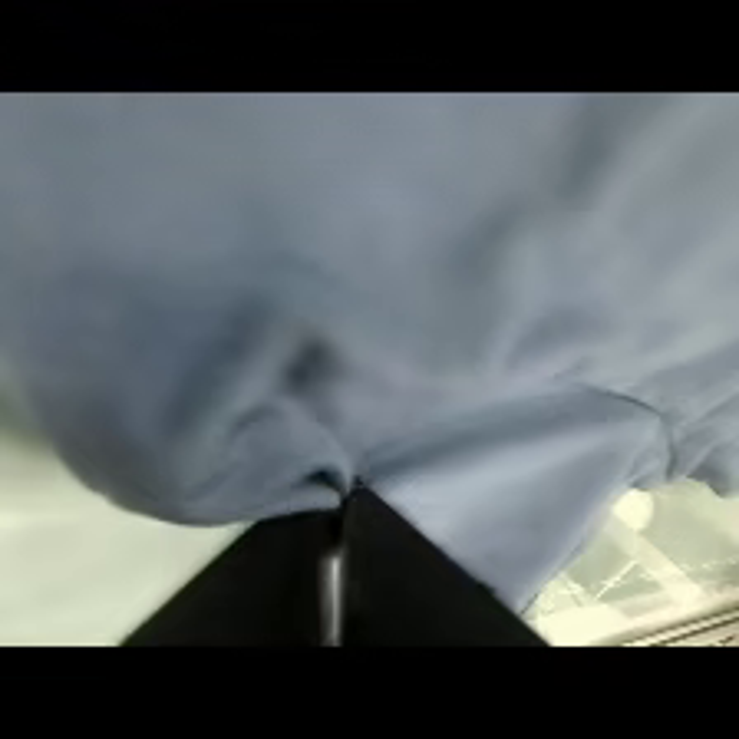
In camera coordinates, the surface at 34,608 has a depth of 17.2 cm.
